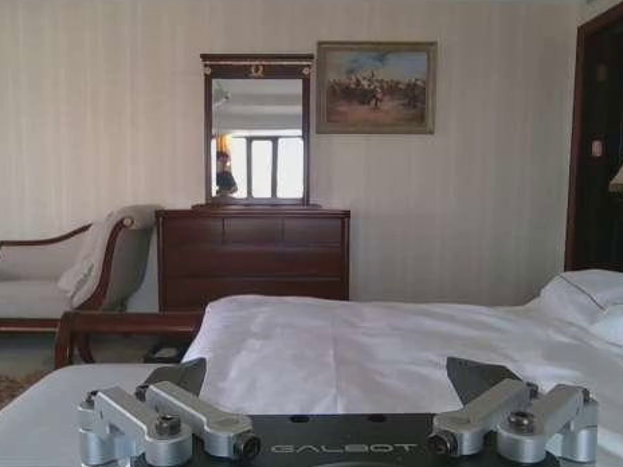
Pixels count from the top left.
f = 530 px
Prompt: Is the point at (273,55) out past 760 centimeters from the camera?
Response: No.

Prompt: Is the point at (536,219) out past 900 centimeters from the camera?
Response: No.

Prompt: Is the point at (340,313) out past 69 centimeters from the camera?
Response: Yes.

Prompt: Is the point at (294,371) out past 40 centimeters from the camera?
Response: Yes.

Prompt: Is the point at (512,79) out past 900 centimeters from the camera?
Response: No.

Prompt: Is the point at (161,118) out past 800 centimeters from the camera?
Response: No.

